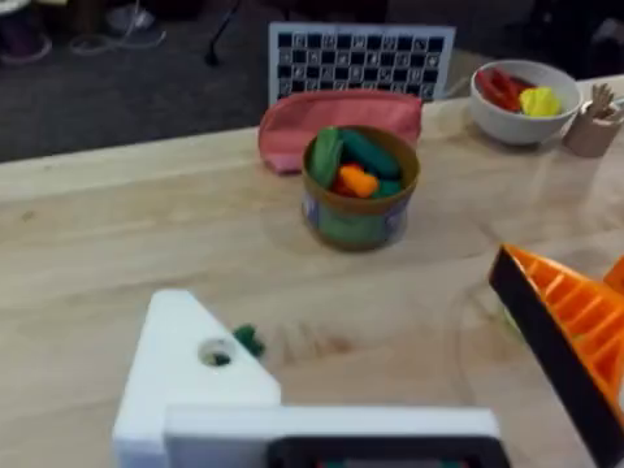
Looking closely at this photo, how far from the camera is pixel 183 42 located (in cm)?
291.0

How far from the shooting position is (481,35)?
2856 mm

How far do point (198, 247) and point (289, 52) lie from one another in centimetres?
128.6

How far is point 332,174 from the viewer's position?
577 mm

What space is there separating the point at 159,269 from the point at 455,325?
357 mm

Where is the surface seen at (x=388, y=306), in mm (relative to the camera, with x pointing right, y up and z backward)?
(86, -83, -549)

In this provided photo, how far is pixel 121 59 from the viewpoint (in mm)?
2779

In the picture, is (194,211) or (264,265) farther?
(194,211)

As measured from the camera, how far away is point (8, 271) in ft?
1.891

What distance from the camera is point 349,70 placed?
1726mm

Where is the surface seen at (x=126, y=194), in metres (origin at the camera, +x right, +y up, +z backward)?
(-0.269, 0.058, -0.669)

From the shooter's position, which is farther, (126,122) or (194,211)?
(126,122)

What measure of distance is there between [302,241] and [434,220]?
0.179m

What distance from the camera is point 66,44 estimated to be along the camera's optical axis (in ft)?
9.554

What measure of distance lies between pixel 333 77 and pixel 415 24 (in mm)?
1505

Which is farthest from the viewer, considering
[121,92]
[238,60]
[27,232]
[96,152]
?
[238,60]

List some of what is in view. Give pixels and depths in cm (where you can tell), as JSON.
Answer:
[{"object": "small dark green vegetable", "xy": [247, 341]}, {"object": "bucket", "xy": [360, 189], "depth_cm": 55.3}, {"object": "bare white holder", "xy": [190, 377]}]

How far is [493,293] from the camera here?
0.564m
